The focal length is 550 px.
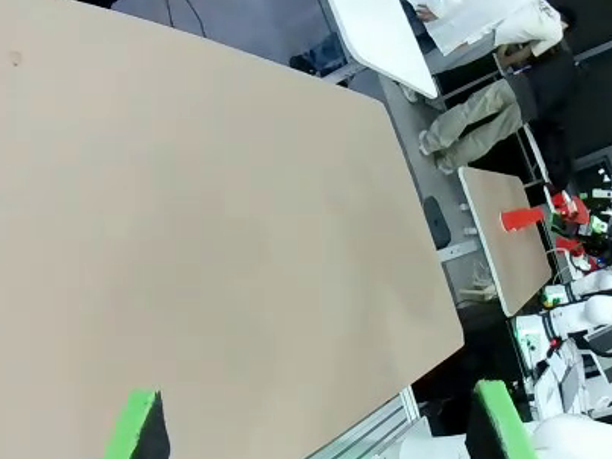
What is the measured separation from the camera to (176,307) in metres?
0.563

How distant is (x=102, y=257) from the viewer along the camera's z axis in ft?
1.664

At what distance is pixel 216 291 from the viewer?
0.620 meters

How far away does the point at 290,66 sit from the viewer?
2.805 meters

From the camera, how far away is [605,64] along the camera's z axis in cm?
421.6

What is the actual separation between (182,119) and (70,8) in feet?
0.651

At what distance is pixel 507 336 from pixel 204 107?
5.657 feet

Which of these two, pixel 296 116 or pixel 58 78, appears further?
pixel 296 116

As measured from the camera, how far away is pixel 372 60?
4.405ft

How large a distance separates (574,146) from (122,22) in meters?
4.669

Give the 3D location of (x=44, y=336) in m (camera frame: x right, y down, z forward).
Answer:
(-0.223, 0.089, 0.428)

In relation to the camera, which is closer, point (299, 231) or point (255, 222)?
point (255, 222)

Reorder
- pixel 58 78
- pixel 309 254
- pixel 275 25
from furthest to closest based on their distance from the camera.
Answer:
1. pixel 275 25
2. pixel 309 254
3. pixel 58 78

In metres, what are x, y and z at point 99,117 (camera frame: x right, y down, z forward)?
(-0.222, -0.121, 0.558)

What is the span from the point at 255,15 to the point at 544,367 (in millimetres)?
2190

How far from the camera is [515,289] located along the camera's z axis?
2.171m

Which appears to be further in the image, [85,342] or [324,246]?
[324,246]

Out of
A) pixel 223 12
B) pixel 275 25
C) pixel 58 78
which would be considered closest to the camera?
pixel 58 78

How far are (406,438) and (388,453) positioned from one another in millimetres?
77

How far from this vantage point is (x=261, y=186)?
0.763m

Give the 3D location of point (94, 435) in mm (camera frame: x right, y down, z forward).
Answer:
(-183, 176, 430)

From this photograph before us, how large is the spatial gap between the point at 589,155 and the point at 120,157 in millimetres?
4714

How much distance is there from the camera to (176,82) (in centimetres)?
68.2
